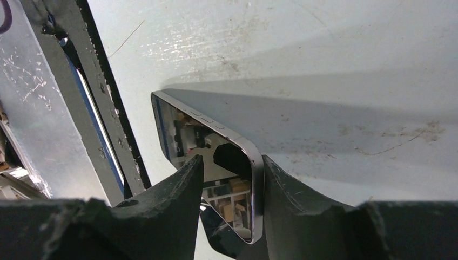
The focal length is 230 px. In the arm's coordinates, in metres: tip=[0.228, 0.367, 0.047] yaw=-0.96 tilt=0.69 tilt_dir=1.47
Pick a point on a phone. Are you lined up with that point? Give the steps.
Phone: at (193, 135)
Going straight down, the gripper lands at: (231, 157)
Offset right in the image ≈ -0.042 m
Offset up in the image ≈ -0.001 m
Image right, in the arm's axes = (cos(yaw), sin(yaw)) = (cos(-0.96), sin(-0.96)) = (0.574, -0.819)
Image up, in the arm's axes = (-sin(yaw), cos(yaw)) = (0.819, 0.574)
Move = offset right · image right + offset up · image up = -0.042 · (0.574, -0.819) + (-0.001) · (0.819, 0.574) = (-0.025, 0.034) m
Target = tip + move = (0.228, 0.367) + (-0.025, 0.034) = (0.203, 0.401) m
Length of the move = √((-0.025)² + 0.034²) = 0.042 m
Lined up (within 0.02 m)? 0.042 ≥ 0.02, so no
